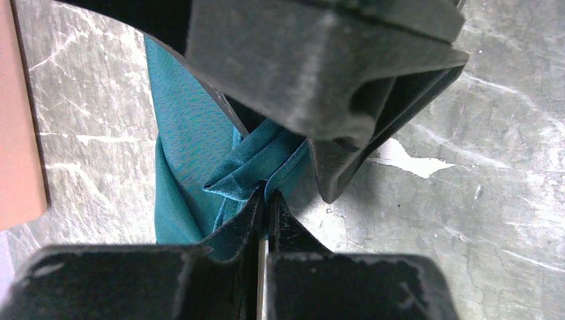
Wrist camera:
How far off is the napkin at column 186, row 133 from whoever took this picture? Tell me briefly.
Approximately 19.6 cm.
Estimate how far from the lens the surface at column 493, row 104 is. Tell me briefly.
Depth: 11.7 cm.
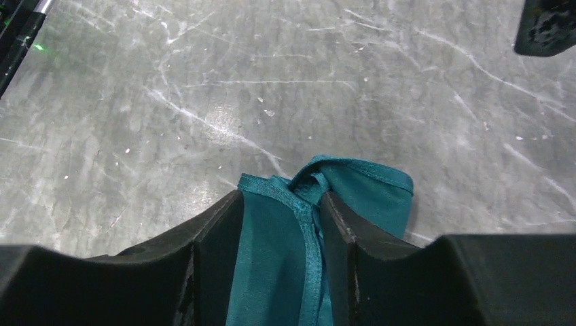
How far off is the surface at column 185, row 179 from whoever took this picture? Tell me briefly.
Approximately 19.4 cm.
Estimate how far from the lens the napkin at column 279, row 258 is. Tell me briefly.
Depth: 15.8 cm.
